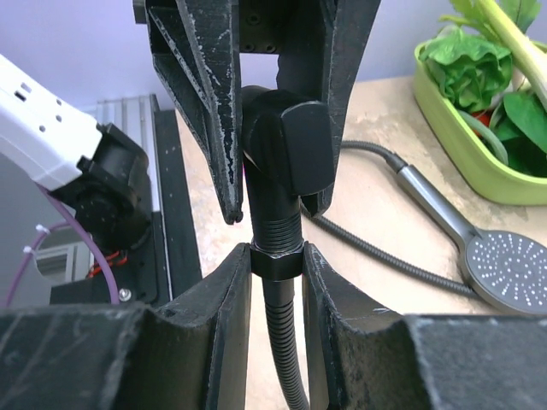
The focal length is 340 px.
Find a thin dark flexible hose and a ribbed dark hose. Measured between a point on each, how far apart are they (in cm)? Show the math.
Thin dark flexible hose: at (327, 225), depth ≈ 44.2 cm
Ribbed dark hose: at (279, 316), depth ≈ 14.8 cm
Offset across the image ≈ 6.8 cm
Depth offset = 44.2 - 14.8 = 29.4 cm
Distance = √(offset across the image² + depth offset²) = √(6.8² + 29.4²) = 30.2 cm
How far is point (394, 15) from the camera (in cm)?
60.5
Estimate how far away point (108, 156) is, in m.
0.316
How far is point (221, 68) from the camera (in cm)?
9.3
